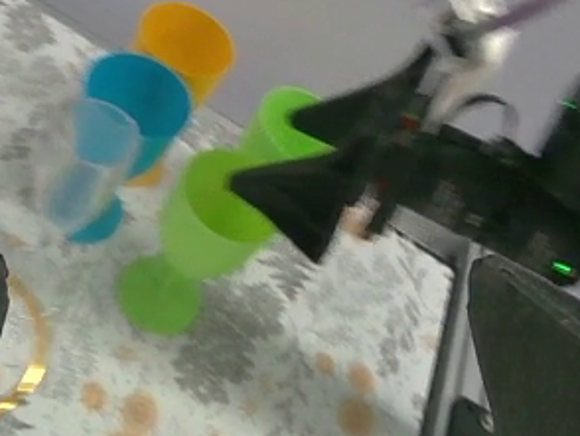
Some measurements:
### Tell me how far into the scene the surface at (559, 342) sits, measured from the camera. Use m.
Roughly 0.110 m.

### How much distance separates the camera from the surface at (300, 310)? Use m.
Roughly 0.745 m.

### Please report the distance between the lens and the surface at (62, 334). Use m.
Roughly 0.617 m.

